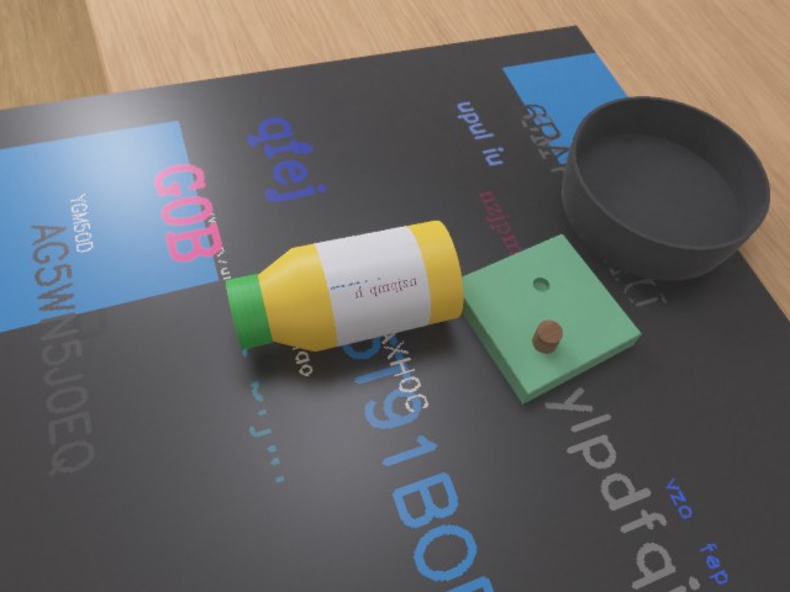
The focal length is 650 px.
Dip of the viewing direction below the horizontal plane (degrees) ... 58
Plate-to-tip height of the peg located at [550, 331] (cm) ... 1.0
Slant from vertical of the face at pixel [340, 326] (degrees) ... 21
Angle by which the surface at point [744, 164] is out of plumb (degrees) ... 2
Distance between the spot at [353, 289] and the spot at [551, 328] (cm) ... 9.0
